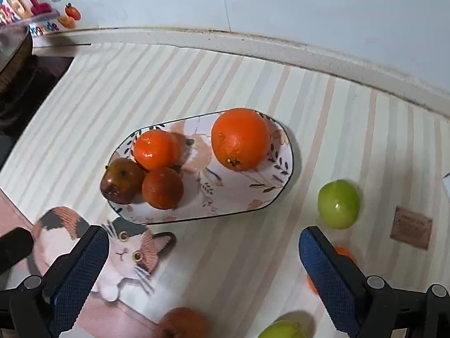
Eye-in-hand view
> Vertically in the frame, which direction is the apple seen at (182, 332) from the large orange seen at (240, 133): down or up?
down
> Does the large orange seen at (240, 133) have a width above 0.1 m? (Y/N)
N
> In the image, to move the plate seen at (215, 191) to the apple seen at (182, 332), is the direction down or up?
down
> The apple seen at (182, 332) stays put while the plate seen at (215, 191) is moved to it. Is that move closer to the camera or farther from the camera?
closer
